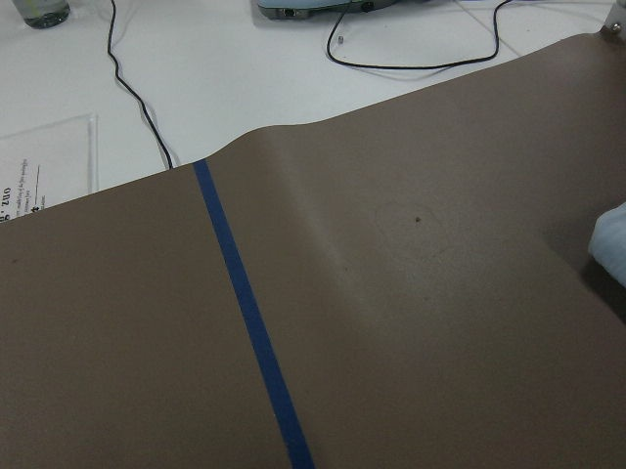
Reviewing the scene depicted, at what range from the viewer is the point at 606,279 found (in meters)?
0.261

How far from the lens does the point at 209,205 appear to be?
314 millimetres

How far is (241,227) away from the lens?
301mm

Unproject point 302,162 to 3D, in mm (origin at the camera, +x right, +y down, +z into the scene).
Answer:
(-8, -54, 331)

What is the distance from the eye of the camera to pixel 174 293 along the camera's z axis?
0.276m

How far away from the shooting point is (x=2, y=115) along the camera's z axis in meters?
0.559

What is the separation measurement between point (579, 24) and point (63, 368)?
27.01 inches

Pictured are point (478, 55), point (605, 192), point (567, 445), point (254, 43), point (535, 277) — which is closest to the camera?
point (567, 445)

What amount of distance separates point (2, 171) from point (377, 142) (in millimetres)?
421

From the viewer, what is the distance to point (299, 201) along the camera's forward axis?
0.310 meters

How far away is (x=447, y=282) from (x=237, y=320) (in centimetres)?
12.4

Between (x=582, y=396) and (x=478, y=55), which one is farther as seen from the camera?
(x=478, y=55)

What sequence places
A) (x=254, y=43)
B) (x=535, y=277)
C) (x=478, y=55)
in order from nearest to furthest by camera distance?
(x=535, y=277) → (x=478, y=55) → (x=254, y=43)

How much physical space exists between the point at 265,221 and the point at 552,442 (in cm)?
20.1

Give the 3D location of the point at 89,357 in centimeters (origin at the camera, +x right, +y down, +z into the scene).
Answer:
(-12.6, 6.8, 25.6)

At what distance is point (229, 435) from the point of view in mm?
226

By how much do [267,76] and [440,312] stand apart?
416mm

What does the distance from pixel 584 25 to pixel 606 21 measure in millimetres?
245

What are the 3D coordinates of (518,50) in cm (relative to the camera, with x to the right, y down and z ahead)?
(25.6, -23.3, 56.6)

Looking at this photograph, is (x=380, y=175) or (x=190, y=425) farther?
(x=380, y=175)

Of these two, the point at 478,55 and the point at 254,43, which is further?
the point at 254,43

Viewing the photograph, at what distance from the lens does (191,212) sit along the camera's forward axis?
1.025ft

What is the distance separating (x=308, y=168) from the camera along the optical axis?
0.328m
